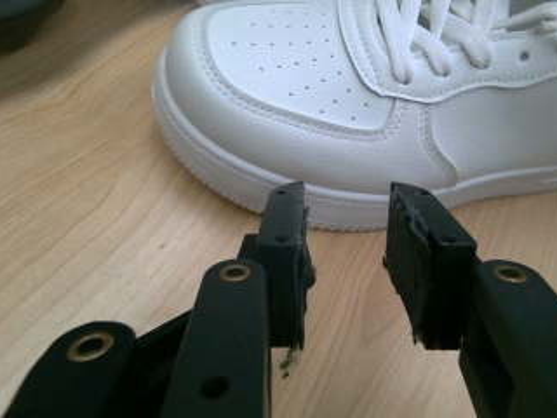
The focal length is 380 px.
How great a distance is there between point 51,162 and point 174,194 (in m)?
0.053

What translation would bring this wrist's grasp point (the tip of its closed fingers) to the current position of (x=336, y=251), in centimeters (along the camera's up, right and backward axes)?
(-1.8, 0.9, -7.0)

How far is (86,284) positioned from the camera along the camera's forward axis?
15.1cm

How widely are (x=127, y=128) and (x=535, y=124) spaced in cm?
19.0

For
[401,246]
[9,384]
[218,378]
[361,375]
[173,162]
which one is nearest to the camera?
[218,378]

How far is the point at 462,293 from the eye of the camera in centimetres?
7.6

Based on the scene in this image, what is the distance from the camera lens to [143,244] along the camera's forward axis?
16.3 centimetres

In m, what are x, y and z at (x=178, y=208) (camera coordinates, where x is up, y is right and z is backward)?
(0.000, -0.044, -0.174)

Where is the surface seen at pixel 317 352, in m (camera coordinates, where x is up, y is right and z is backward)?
(-0.060, 0.017, -0.157)

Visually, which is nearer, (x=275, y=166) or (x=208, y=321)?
(x=208, y=321)

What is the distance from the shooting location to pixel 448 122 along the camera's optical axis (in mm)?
154

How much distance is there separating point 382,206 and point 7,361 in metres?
0.152

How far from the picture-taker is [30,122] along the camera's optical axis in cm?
17.8

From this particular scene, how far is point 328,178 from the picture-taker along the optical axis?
0.155 m

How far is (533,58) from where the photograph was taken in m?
0.145

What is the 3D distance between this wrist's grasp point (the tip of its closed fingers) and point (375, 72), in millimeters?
69

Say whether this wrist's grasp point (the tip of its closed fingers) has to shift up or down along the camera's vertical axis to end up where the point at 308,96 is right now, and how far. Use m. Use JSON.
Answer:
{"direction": "up", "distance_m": 0.045}

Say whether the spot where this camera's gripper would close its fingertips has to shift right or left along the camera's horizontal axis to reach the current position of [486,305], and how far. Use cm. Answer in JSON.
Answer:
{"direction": "right", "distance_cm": 1.9}

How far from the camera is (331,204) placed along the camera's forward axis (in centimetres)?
16.6

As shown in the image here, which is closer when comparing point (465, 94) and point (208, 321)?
point (208, 321)

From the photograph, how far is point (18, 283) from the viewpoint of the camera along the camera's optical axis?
0.147m

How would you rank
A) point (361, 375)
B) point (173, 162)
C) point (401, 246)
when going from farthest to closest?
point (173, 162) > point (361, 375) > point (401, 246)

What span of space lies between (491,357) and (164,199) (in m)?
0.143

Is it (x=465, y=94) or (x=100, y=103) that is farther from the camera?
(x=100, y=103)

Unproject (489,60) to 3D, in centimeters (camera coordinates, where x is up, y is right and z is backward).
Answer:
(6.0, 8.5, -14.4)

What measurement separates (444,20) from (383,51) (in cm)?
2.9

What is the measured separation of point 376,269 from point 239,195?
74 mm
